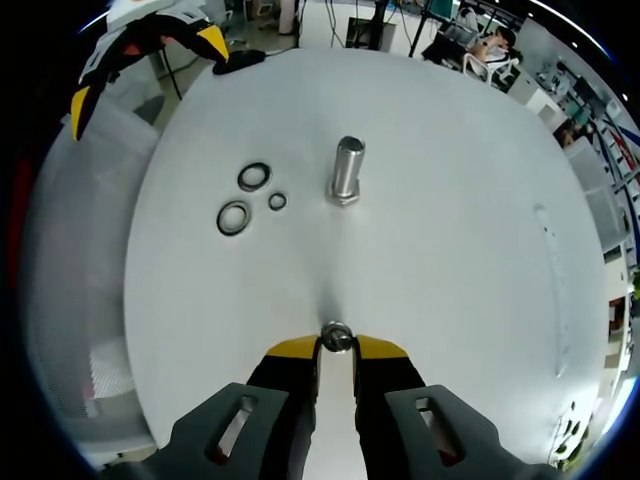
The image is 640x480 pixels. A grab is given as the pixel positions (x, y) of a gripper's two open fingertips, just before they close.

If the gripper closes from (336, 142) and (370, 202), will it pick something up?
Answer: Yes

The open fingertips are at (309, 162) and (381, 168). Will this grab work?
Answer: Yes

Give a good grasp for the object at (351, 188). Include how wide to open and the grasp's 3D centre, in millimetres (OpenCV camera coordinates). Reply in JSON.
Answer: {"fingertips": [[308, 181], [382, 168]], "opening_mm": 62, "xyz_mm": [14, -55, 158]}

